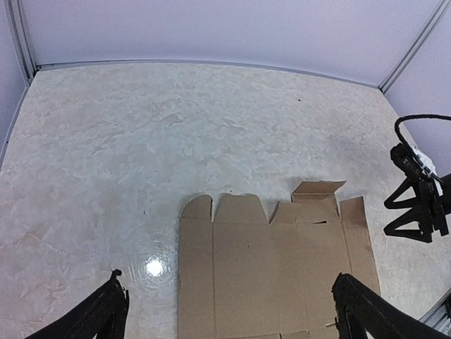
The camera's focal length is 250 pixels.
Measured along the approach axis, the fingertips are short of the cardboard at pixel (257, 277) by 17.2 cm.
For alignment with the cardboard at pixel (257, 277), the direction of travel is right.
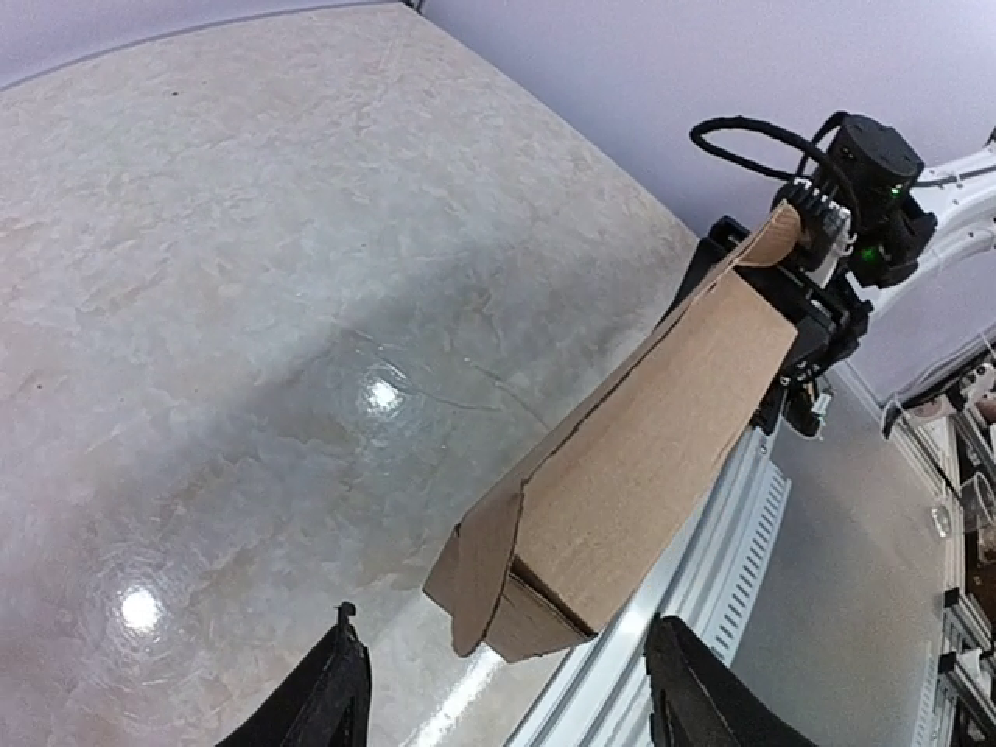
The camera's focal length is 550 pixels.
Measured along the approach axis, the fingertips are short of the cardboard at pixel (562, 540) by 4.9 cm.
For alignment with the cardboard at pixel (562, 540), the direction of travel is right.
